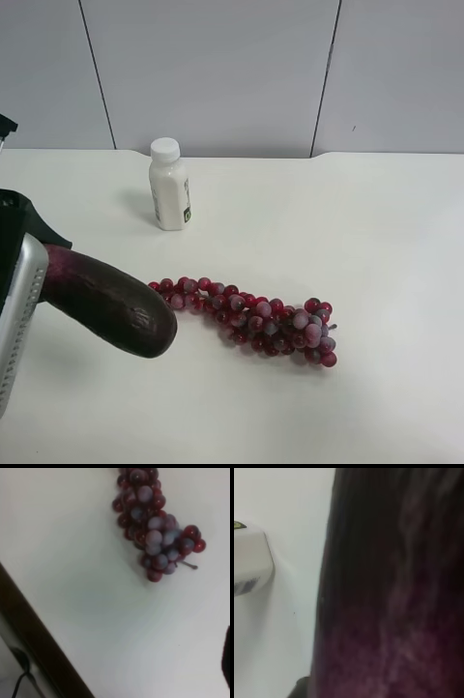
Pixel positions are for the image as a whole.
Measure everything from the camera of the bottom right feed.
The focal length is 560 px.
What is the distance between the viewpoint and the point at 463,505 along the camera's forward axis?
6.6 centimetres

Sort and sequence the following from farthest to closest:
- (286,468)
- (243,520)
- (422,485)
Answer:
(243,520), (286,468), (422,485)

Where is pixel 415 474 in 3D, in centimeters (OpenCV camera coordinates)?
(0.8, -1.3, 6.7)

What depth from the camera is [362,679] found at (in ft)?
0.248

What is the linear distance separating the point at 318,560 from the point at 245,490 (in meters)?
0.080

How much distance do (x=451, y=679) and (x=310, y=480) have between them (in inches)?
12.59

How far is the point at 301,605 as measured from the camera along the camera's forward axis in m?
0.409

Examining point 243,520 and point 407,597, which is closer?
point 407,597

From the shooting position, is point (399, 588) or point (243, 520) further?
point (243, 520)

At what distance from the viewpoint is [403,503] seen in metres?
0.068

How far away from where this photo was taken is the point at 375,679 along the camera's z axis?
0.245ft

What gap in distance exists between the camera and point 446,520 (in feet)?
0.219

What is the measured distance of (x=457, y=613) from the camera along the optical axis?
7.0 centimetres

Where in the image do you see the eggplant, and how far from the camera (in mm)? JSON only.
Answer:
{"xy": [460, 573], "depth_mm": 69}

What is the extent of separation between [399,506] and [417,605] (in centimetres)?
1.3

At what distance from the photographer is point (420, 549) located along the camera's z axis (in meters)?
0.069

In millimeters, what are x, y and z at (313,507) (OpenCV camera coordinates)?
(-24, -51, 382)
